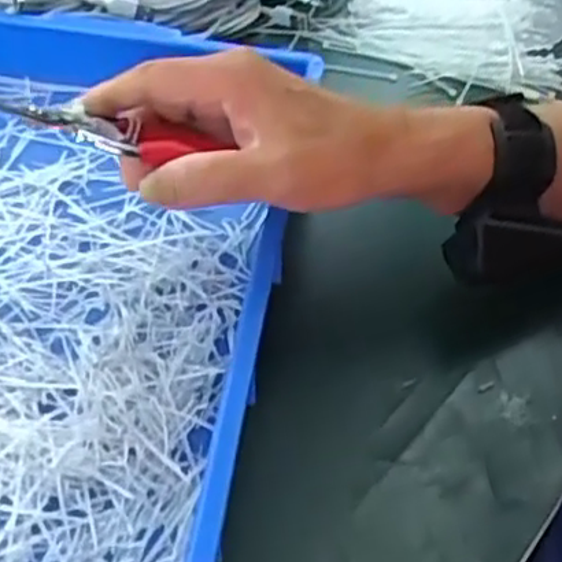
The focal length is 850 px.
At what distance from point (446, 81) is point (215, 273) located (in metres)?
0.24

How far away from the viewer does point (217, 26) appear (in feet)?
2.01

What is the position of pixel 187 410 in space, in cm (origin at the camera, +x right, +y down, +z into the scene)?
(-4.4, 6.0, 40.2)

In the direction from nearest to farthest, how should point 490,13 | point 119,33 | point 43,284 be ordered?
point 43,284
point 119,33
point 490,13

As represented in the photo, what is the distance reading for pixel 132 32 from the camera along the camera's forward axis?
1.819 ft

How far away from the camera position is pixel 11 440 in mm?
382

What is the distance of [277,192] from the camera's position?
1.270 ft

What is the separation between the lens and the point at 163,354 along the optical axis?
41.8 centimetres

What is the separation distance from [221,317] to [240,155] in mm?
98

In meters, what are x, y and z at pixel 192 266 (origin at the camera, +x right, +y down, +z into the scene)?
(-0.048, -0.008, 0.463)

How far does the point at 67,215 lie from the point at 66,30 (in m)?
0.14

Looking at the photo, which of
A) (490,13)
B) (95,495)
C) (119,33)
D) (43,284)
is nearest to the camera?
(95,495)

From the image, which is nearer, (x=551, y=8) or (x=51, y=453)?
(x=51, y=453)

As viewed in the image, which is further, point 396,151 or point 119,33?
point 119,33

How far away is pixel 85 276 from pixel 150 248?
0.04 m

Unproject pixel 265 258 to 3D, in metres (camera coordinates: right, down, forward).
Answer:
(-0.008, -0.011, 0.426)

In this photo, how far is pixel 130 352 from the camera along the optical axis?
41.8cm

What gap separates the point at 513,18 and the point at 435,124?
0.842ft

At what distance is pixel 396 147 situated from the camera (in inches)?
15.67

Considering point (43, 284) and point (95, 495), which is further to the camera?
point (43, 284)

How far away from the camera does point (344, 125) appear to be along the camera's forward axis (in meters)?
0.39

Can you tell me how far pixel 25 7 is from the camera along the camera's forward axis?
576mm

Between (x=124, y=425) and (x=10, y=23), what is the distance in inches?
11.95
